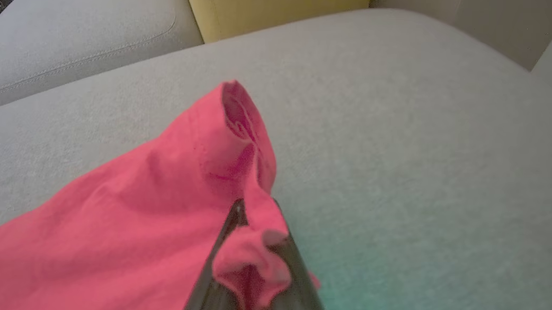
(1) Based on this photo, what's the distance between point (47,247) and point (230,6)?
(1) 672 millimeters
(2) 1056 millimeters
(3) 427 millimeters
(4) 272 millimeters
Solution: 3
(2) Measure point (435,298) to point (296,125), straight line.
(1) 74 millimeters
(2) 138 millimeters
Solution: 2
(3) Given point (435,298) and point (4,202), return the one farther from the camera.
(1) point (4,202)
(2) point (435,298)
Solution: 1
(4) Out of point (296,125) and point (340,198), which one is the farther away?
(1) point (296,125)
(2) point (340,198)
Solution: 1
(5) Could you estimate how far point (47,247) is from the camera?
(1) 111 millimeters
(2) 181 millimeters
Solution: 1
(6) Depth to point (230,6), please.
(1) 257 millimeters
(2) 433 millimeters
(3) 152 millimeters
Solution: 2
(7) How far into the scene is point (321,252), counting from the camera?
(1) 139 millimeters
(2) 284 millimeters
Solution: 1
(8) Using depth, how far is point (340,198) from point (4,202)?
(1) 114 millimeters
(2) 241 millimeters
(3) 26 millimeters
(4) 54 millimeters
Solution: 2
